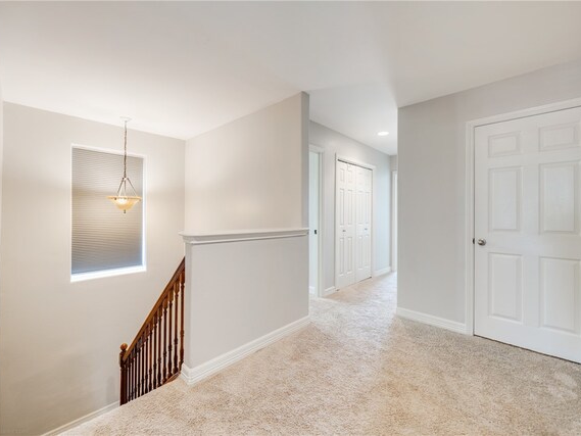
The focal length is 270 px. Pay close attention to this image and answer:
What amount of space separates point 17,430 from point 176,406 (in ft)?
9.73

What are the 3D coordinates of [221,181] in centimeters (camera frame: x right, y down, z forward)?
(-96, -51, 383)

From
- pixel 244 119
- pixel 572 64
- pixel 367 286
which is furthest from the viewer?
pixel 367 286

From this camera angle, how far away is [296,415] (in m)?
1.55

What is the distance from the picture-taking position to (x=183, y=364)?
200cm

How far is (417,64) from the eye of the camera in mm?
2146

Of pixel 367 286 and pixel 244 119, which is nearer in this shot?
pixel 244 119

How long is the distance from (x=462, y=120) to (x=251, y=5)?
2097 mm

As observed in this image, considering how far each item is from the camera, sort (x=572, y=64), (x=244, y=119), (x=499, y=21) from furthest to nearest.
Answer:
1. (x=244, y=119)
2. (x=572, y=64)
3. (x=499, y=21)

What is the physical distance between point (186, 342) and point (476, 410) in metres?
1.85

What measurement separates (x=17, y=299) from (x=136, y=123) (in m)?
2.46

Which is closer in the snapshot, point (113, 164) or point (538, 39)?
point (538, 39)

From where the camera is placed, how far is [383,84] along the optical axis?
2490mm

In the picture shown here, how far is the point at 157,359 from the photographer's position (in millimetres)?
2477

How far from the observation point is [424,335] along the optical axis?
2.47 meters

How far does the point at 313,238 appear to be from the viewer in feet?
12.9

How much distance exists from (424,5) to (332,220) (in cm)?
270

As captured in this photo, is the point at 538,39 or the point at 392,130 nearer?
the point at 538,39

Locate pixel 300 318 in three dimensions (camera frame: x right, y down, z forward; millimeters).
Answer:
(107, 995, 2707)

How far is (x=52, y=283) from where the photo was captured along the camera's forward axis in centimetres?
332

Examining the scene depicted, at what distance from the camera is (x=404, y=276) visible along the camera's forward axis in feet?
9.49

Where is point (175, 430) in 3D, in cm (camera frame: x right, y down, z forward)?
(-61, 113, 147)

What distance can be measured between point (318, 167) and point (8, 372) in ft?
13.9
